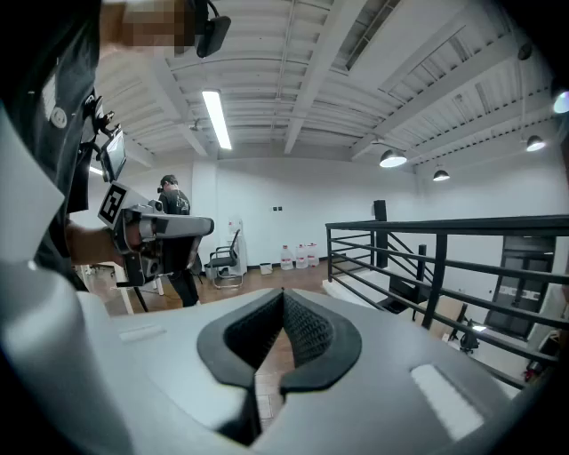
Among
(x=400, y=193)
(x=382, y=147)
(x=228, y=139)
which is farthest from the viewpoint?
(x=400, y=193)

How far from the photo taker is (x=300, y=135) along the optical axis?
260.0 centimetres

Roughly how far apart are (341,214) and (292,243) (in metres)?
1.41

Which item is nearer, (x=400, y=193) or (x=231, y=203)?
(x=231, y=203)

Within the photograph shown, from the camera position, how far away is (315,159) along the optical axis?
9.941 feet

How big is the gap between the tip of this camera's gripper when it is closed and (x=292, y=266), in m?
2.85

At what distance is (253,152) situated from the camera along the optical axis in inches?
108.65

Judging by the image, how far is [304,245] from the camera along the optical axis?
2918mm

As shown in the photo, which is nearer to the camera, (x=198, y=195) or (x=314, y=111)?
(x=314, y=111)

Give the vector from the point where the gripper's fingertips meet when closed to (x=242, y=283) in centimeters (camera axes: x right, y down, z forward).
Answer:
(-73.8, 97.7, 199.6)

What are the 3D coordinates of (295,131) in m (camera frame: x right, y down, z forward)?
(0.161, -1.603, 2.072)

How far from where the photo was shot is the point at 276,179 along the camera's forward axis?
2881mm

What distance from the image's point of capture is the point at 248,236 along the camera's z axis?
280.4 centimetres

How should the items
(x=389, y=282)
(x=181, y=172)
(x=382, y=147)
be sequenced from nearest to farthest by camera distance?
1. (x=389, y=282)
2. (x=181, y=172)
3. (x=382, y=147)

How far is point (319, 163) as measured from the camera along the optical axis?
3056 mm

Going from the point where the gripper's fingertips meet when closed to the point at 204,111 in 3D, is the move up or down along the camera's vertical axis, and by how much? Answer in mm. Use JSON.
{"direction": "up", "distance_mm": 1781}

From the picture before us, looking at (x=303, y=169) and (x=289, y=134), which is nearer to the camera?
(x=289, y=134)

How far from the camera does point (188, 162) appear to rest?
2444 mm

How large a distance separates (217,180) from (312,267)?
108.89 inches

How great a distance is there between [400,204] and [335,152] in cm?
276.2

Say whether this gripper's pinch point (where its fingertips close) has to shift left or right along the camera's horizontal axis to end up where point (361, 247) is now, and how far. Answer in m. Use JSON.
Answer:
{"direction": "right", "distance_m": 0.719}

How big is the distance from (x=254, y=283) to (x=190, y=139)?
106.35 inches

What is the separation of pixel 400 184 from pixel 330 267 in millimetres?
4134

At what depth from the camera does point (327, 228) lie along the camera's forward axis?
179.6cm

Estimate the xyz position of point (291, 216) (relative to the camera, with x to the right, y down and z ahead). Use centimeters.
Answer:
(10.8, -15.1, 296.5)

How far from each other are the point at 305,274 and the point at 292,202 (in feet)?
5.06

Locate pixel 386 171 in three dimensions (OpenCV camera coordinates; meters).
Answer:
(3.096, -1.589, 3.461)
